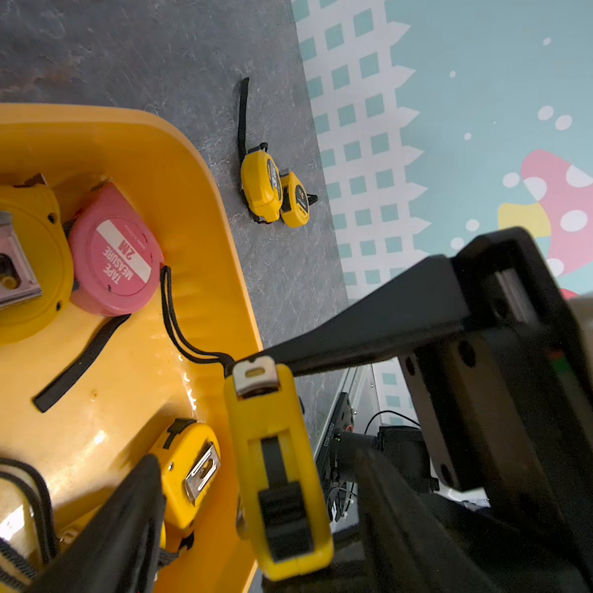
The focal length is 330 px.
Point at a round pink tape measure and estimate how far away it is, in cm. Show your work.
Position in the image: (116, 253)
Endpoints: (113, 184), (118, 315)
Span in pixels = √((118 - 113)² + (315 - 184)²) = 131 px
True span ≈ 6.8 cm
Distance from the camera = focal length · true span / span in pixels = 330 · 6.8 / 131 = 17.1 cm
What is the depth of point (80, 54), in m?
0.201
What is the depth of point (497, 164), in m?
0.540
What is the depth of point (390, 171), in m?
0.609
